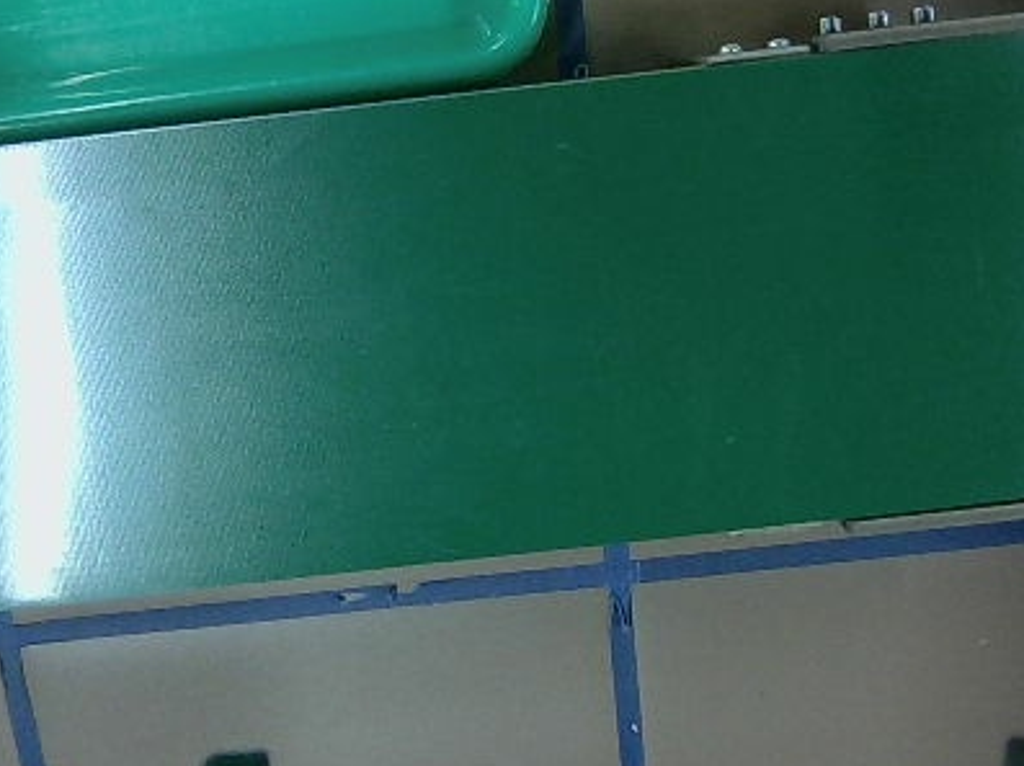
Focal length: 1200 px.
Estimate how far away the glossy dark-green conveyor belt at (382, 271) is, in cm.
38.3
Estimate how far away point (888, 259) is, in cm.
37.3
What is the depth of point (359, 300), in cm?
37.5
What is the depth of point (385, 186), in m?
0.366
